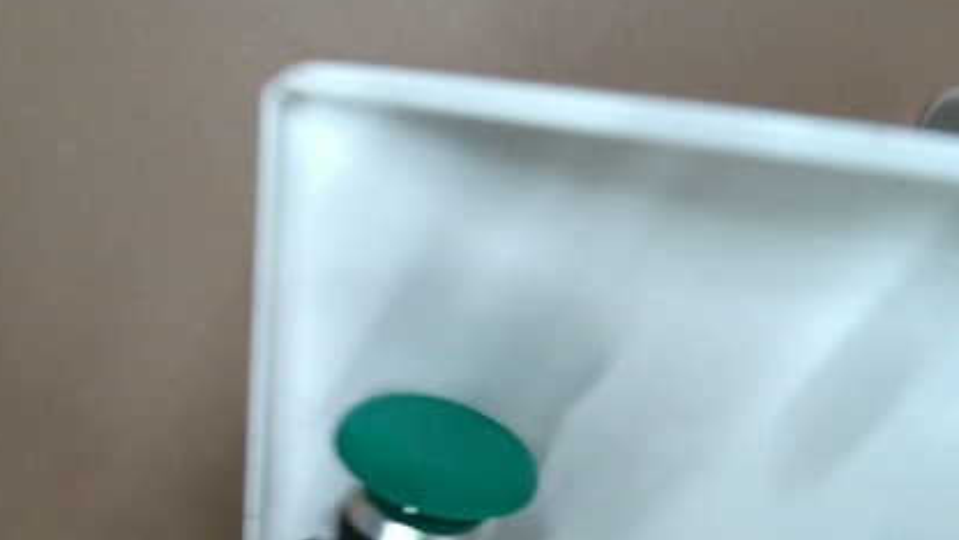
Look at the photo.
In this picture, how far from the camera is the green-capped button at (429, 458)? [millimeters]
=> around 165 mm
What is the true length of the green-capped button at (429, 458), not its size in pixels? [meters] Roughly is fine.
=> around 0.04 m
